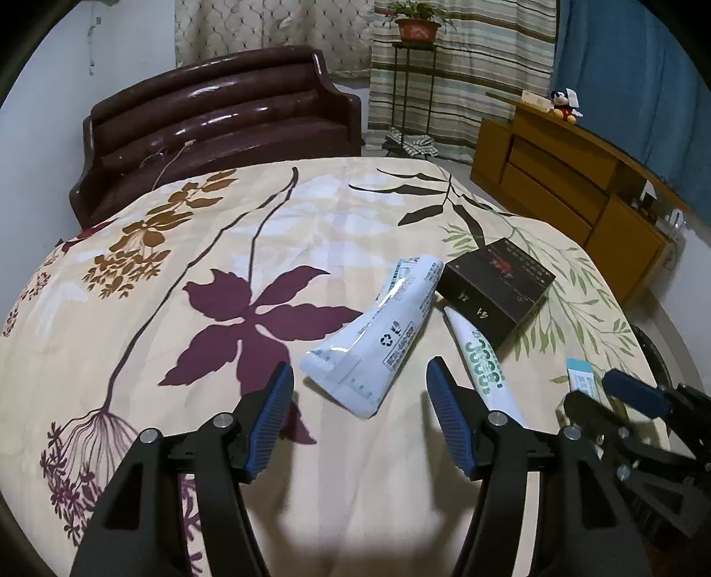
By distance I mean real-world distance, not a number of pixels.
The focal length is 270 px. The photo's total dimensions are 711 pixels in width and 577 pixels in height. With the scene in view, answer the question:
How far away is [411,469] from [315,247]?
16.8cm

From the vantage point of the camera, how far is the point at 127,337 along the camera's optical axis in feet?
0.48

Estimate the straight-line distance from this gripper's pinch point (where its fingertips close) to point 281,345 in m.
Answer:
0.05

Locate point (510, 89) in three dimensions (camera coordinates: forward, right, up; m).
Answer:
(1.317, 1.105, 1.528)

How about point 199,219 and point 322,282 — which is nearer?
point 322,282

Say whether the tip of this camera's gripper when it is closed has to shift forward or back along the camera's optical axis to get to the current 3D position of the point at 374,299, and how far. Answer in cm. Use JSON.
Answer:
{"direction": "forward", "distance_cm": 4.6}

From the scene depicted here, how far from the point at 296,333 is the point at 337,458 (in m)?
0.08

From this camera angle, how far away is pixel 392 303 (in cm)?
14.3

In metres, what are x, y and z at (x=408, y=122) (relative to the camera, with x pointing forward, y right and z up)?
(1.755, 0.374, 1.353)

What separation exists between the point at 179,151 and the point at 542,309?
1917mm

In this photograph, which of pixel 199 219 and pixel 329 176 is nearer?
pixel 199 219

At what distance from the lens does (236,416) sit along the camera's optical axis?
3.08 inches

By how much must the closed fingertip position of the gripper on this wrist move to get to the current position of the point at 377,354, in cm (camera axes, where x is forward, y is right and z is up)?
(-0.1, 0.9, 0.8)

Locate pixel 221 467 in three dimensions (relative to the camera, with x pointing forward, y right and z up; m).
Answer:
(0.054, -0.036, -0.044)

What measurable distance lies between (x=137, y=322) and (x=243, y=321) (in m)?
0.10

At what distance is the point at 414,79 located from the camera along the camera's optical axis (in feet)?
4.88

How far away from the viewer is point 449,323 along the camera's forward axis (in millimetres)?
164

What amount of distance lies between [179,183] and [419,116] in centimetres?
193.8

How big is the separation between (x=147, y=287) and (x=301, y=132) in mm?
1587

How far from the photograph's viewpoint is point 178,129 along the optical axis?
1283 mm

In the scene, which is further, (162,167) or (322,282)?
(162,167)

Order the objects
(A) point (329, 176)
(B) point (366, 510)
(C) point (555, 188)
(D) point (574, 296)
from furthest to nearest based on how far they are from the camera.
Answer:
(C) point (555, 188), (A) point (329, 176), (D) point (574, 296), (B) point (366, 510)

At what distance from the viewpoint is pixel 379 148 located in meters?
2.02

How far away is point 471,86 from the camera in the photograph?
57.04 inches

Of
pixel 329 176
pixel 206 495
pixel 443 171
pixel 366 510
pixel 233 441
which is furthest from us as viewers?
pixel 443 171

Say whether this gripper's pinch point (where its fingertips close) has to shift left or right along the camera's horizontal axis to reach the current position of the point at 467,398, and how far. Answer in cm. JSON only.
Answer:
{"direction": "right", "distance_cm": 3.8}

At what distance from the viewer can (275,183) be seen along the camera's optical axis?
330mm
